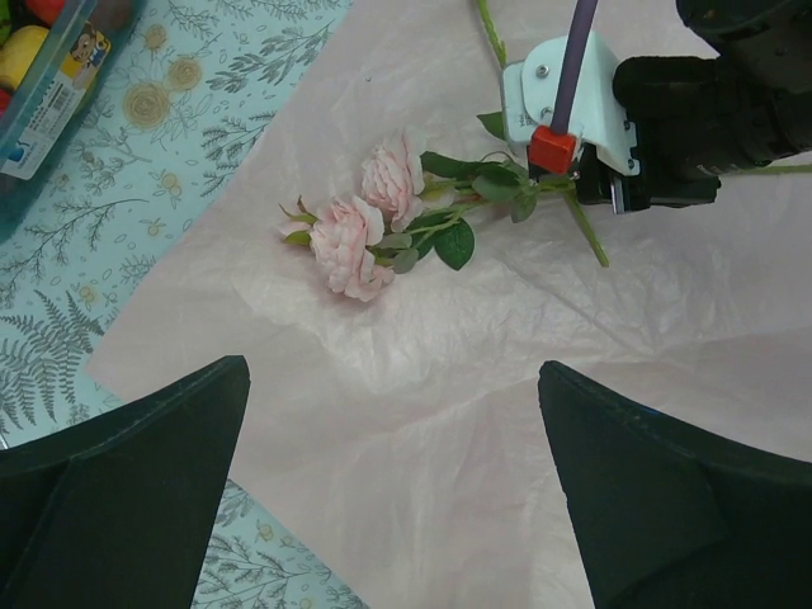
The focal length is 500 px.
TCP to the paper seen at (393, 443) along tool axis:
8.3 cm
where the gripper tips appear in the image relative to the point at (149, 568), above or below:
above
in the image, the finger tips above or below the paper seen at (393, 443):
above
